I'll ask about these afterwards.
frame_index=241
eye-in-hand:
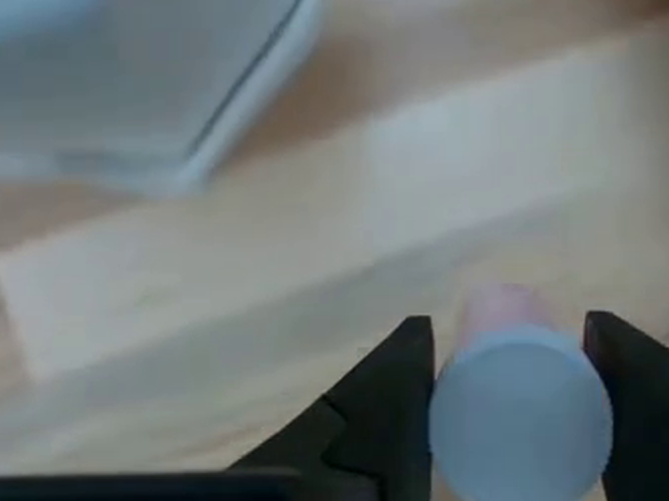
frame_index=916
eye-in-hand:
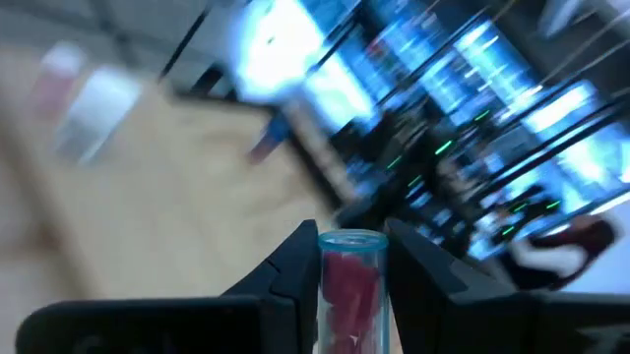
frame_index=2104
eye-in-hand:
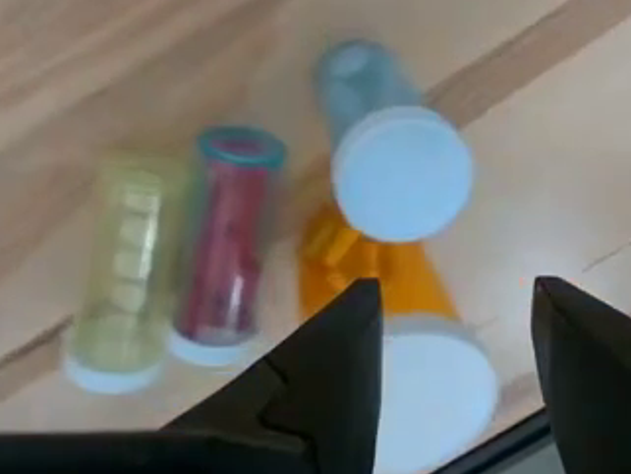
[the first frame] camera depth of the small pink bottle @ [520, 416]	8.6cm.
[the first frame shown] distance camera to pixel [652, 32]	19.5cm.
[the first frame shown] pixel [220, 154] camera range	20.6cm.
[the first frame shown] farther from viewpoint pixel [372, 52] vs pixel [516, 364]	Pixel [372, 52].
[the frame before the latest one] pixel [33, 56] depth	35.8cm.
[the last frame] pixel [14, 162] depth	17.3cm.
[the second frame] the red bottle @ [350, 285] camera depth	9.1cm.
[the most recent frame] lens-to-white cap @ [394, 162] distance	11.5cm.
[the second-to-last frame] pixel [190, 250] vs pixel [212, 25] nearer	Pixel [190, 250].
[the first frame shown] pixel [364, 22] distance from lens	21.0cm.
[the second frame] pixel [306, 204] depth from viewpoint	67.4cm.
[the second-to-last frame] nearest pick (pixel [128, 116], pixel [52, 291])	Pixel [52, 291].
